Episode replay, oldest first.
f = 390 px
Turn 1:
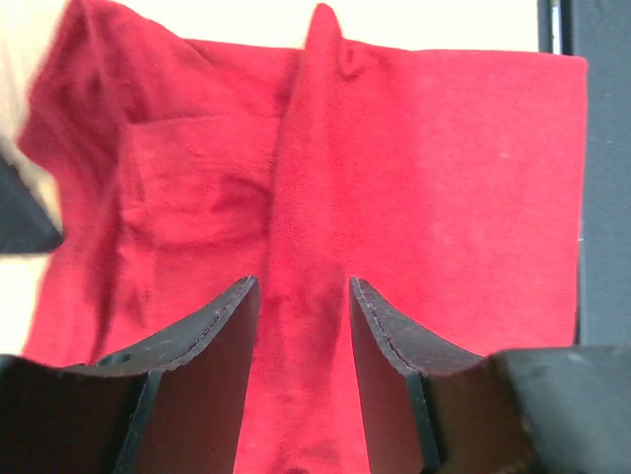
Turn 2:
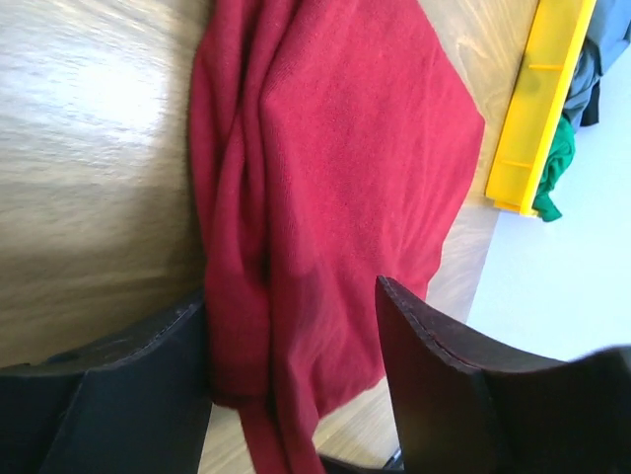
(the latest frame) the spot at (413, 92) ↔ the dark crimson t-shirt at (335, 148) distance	7 centimetres
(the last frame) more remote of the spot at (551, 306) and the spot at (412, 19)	The spot at (551, 306)
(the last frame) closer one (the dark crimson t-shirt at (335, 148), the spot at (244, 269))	The spot at (244, 269)
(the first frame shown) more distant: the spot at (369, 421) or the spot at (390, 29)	The spot at (390, 29)
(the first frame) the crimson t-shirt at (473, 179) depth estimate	20 centimetres
